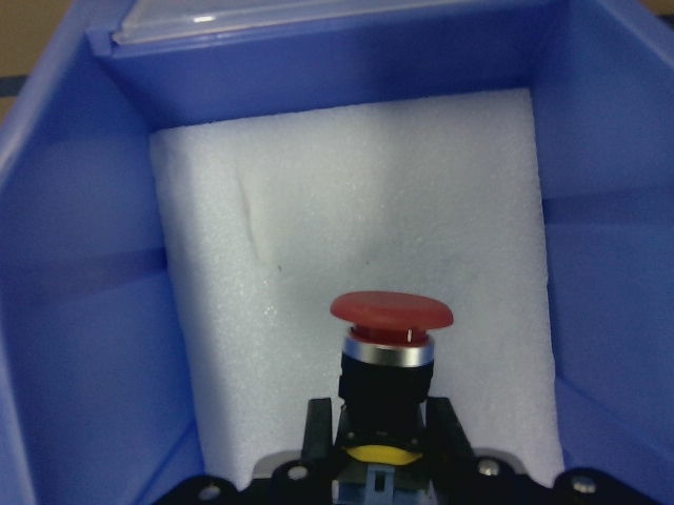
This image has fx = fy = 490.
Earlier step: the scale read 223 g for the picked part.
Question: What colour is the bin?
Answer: The bin is blue.

Question: I'd like the distance from the camera to the surface at 486,147. Answer in inches. Return JSON.
Answer: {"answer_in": 8.9}

Question: Estimate the true distance between the red button at 390,309 and the white foam at 348,189. Answer in inches. Return JSON.
Answer: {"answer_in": 3.7}

Question: Assess if the blue bin at 63,263 is at a larger distance from the camera than the white foam at 348,189. Return JSON.
Answer: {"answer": false}

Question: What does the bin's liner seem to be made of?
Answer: It seems to be made of foam.

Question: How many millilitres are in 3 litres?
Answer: There are 3,000 millilitres in 3 litres.

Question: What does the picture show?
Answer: A gripper holds a push button with a red mushroom-shaped cap above a blue bin lined with a white foam-like sheet.

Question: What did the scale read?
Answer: 223 g

Question: How far is the surface at 422,114 from the blue bin at 63,263 (inches)? Return JSON.
Answer: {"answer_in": 6.2}

